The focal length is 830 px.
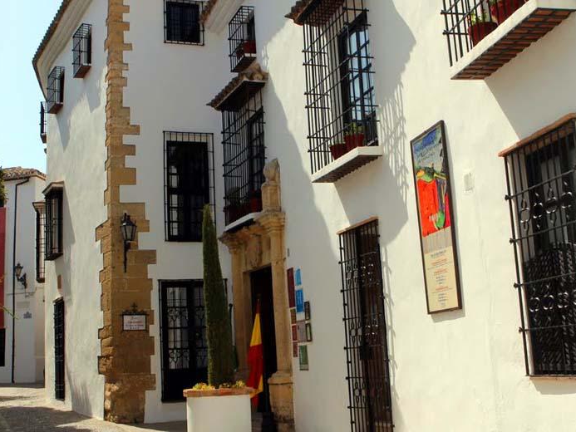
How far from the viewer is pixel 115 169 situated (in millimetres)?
12767

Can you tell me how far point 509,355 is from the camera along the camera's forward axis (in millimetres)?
6057

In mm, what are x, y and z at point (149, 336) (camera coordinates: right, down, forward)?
(-2098, 1828, 12531)

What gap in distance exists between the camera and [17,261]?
32319 millimetres

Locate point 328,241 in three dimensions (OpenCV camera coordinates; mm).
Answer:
(460, 286, 9350)

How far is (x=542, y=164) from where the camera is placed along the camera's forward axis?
19.4 feet

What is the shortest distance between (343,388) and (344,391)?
4 cm

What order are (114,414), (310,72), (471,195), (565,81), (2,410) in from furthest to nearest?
1. (2,410)
2. (114,414)
3. (310,72)
4. (471,195)
5. (565,81)

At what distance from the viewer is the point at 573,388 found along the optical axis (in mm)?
5411

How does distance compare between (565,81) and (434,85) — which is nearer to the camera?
(565,81)

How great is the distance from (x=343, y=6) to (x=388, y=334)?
137 inches

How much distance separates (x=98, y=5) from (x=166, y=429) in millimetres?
7130

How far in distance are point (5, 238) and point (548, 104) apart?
98.5ft

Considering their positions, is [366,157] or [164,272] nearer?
[366,157]

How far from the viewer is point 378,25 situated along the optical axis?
8.15m

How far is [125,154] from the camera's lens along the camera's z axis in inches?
507

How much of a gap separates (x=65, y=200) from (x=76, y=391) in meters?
3.76

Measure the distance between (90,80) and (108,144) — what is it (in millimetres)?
2104

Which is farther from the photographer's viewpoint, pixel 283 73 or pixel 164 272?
pixel 164 272

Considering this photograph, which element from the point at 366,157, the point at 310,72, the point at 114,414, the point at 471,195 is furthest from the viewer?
the point at 114,414

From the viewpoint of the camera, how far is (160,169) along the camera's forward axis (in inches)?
513

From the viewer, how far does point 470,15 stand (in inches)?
246

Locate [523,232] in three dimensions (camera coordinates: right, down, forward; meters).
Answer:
(1.71, 0.12, 6.00)
